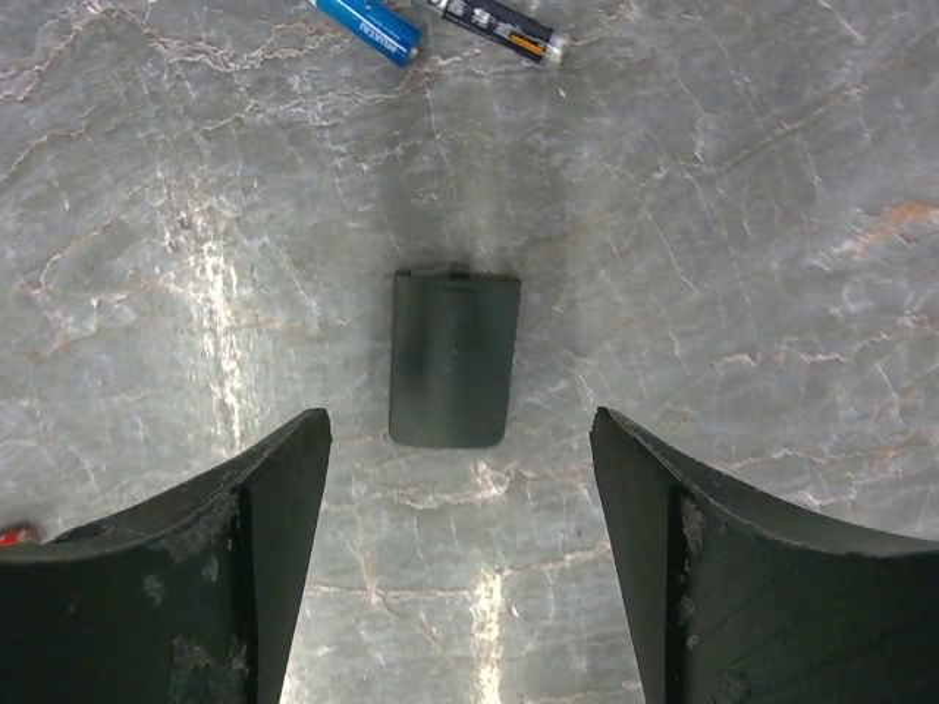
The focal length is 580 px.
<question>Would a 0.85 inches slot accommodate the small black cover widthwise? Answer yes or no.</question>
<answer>No.</answer>
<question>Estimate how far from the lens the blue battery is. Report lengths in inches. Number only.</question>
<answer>5.7</answer>
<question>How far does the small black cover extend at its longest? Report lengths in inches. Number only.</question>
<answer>2.3</answer>
